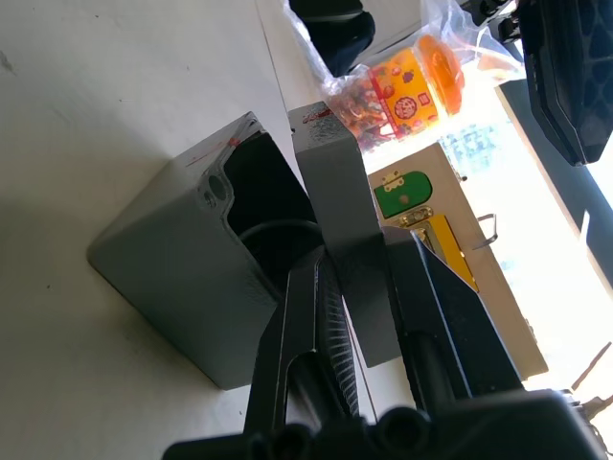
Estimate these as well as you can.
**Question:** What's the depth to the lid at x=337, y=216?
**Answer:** 3.5 inches

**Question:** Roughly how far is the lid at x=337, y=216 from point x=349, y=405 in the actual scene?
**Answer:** 1.6 inches

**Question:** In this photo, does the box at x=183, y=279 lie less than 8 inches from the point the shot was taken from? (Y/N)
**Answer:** Y

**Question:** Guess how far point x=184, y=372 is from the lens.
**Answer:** 4.6 inches

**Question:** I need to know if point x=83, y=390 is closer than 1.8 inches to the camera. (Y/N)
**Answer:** N

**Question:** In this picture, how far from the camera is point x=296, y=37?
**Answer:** 21.9 inches

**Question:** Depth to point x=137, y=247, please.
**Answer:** 3.8 inches

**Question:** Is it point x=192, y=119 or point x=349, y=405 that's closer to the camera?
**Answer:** point x=349, y=405

